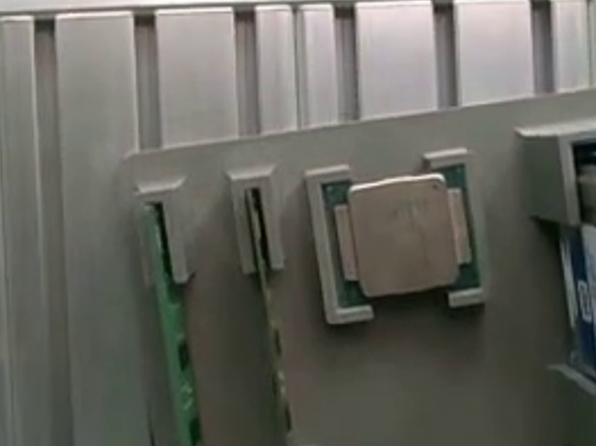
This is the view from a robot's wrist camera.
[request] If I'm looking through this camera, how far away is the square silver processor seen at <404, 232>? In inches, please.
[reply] 13.3 in.
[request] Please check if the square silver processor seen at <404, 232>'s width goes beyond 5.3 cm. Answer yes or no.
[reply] No.
